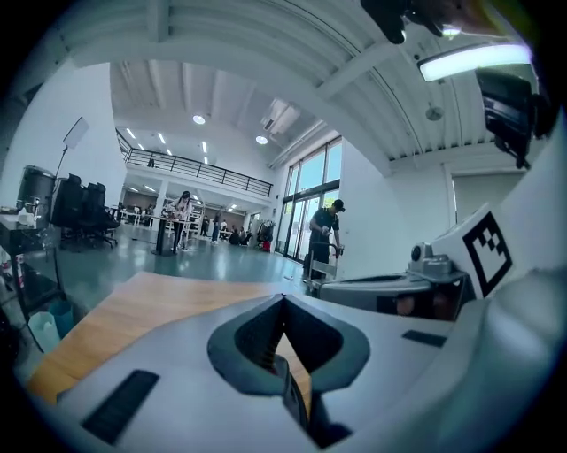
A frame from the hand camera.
farther from camera: the surface at [169, 300] or the surface at [327, 107]?
Answer: The surface at [327, 107].
So how far away from us is the surface at [252, 191] in this picture?
Answer: 635 centimetres.
From where this photo was taken, how far away is the surface at [313, 206]?
Answer: 469 centimetres.
Which has more distance from the camera: the surface at [166, 299] or the surface at [387, 226]?
Answer: The surface at [387, 226].
